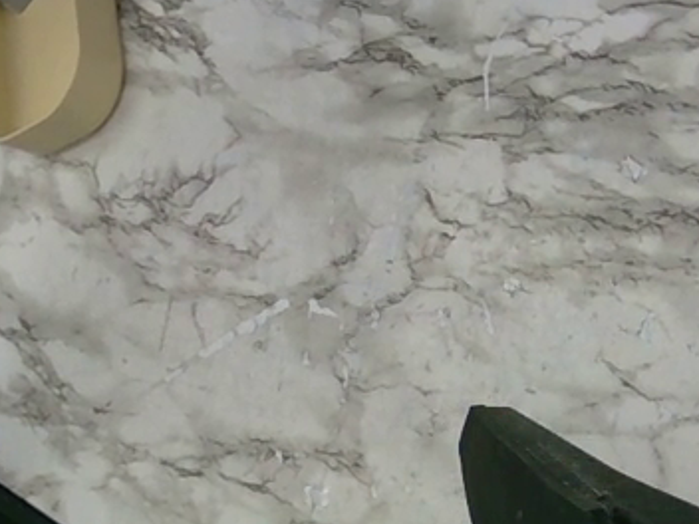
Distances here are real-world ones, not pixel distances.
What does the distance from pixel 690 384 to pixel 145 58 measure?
1.158 feet

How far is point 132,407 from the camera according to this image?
48.1 cm

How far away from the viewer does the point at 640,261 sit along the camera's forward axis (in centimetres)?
36.3

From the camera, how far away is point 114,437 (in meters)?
0.485

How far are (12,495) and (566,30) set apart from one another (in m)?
0.414

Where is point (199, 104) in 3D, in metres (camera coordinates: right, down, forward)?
(-0.087, -0.090, 0.492)

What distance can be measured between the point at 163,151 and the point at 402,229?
0.541 ft

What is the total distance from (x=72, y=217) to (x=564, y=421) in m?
0.325

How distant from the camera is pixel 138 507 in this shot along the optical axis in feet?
1.535

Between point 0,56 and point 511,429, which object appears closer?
point 511,429

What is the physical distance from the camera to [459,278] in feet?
1.310

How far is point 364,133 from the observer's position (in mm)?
436

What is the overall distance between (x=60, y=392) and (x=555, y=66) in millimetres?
336

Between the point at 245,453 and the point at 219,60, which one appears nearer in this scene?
the point at 245,453

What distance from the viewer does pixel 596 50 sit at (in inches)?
15.21

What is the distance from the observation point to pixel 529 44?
0.402 metres

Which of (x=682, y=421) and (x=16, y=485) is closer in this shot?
(x=682, y=421)

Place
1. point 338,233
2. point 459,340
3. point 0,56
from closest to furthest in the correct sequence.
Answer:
1. point 459,340
2. point 338,233
3. point 0,56

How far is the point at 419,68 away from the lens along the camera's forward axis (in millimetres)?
427

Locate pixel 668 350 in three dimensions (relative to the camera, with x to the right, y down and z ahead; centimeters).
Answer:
(12.5, 3.6, 35.2)

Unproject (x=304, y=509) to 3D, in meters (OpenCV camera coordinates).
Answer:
(-0.023, 0.122, 0.418)

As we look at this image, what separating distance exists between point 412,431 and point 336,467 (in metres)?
0.044

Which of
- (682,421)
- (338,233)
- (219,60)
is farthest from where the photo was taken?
(219,60)
